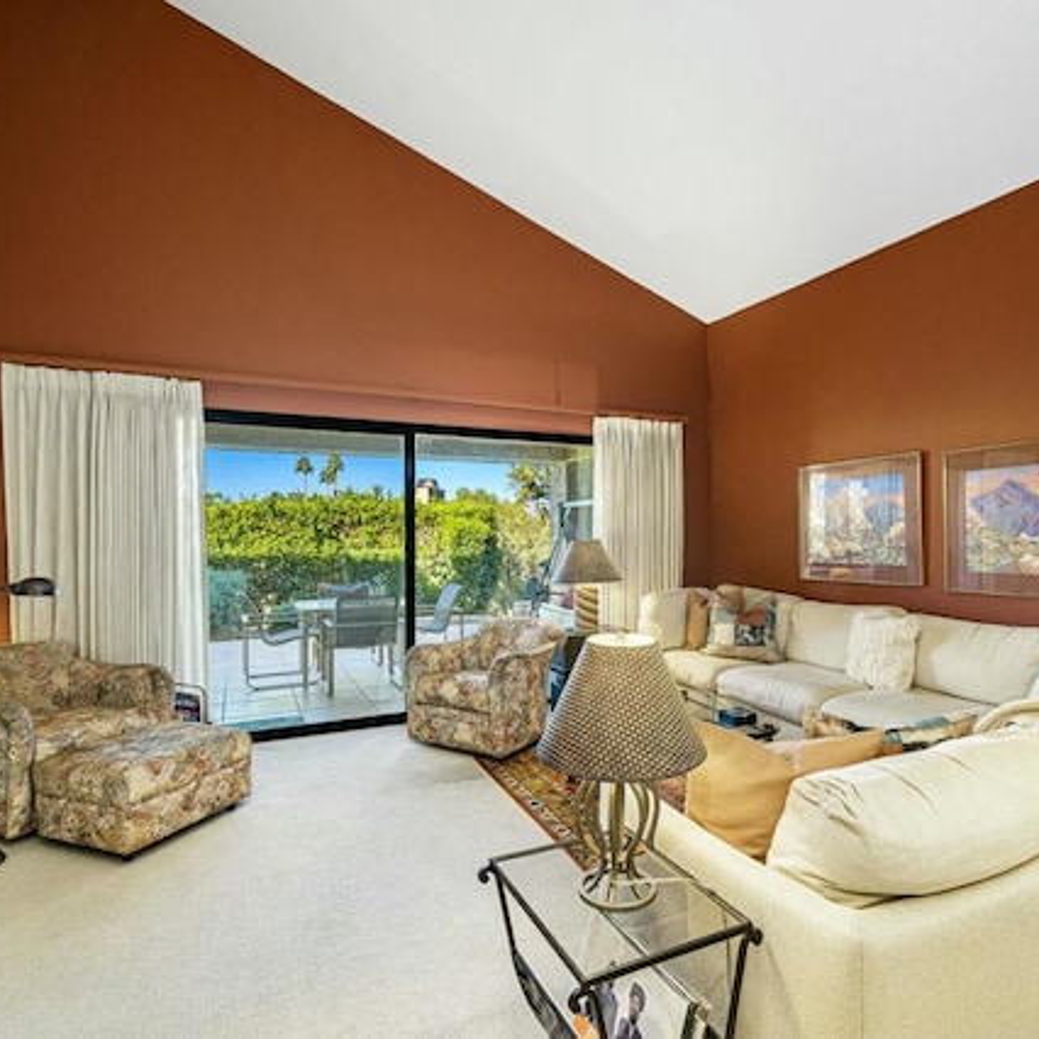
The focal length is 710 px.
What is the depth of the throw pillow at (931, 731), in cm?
185.4
